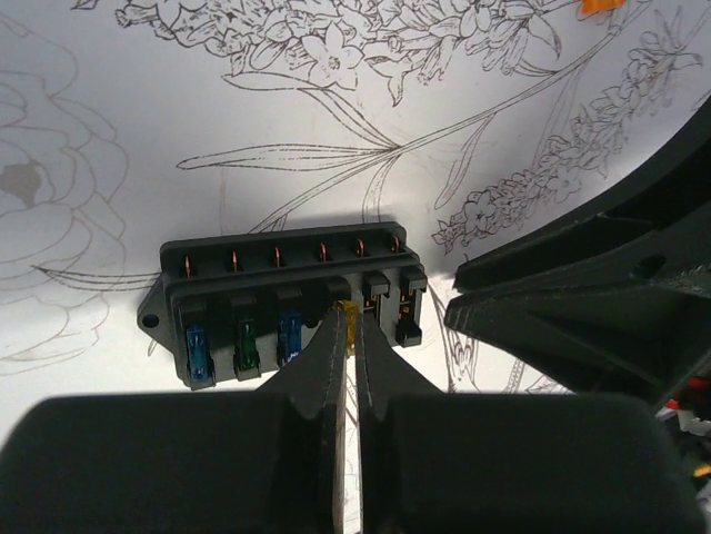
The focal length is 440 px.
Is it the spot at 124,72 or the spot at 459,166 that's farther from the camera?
spot at 459,166
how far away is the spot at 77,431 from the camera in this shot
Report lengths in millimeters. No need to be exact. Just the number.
32
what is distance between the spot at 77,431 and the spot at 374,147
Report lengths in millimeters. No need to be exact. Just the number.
152
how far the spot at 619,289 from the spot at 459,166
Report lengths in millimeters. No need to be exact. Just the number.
83
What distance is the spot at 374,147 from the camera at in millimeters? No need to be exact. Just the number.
170
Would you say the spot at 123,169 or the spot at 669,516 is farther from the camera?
spot at 123,169
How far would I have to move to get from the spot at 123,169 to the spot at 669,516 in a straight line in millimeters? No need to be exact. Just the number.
154
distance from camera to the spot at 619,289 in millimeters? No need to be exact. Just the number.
134
